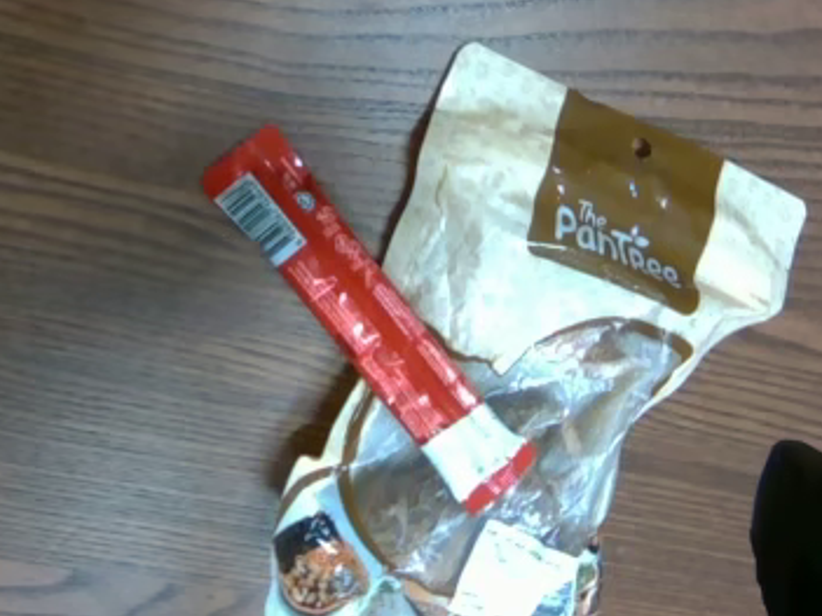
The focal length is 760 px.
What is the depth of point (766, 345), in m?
0.31
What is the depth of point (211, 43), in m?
0.26
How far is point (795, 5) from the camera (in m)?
0.28
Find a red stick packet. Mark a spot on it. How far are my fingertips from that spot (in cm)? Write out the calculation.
Where the fingertips would meet: at (331, 484), depth ≈ 9.5 cm
Red stick packet: at (258, 181), depth ≈ 27.0 cm
Forward = object depth - fingertip depth = 27.0 - 9.5 = 17.5 cm
Right of the fingertips ≈ -2.7 cm
Down from the fingertips ≈ -4.6 cm
Straight-line distance = √(forward² + right² + down²) = √(17.5² + (-2.7)² + (-4.6)²) = 18.3 cm
